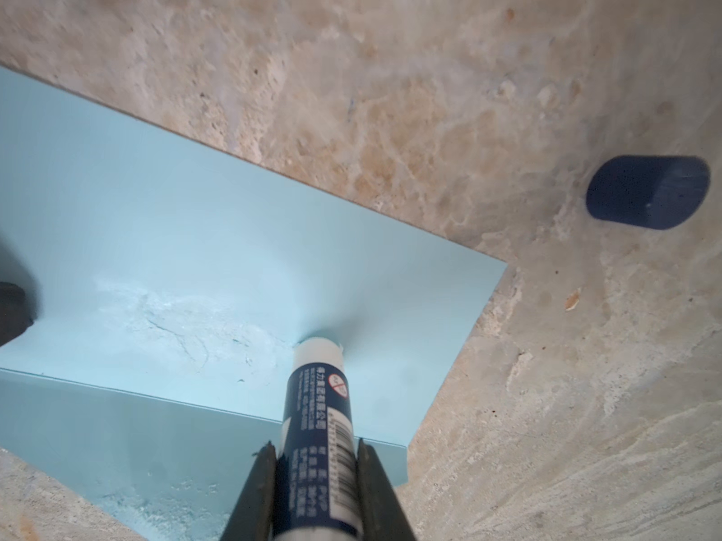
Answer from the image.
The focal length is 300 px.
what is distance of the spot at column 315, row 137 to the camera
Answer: Approximately 11.5 centimetres
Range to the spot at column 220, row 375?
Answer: Approximately 13.4 centimetres
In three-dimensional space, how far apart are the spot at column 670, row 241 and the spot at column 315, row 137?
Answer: Approximately 17.9 centimetres
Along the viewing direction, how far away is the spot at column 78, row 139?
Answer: Approximately 9.5 centimetres
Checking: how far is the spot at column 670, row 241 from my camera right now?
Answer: Approximately 17.2 centimetres
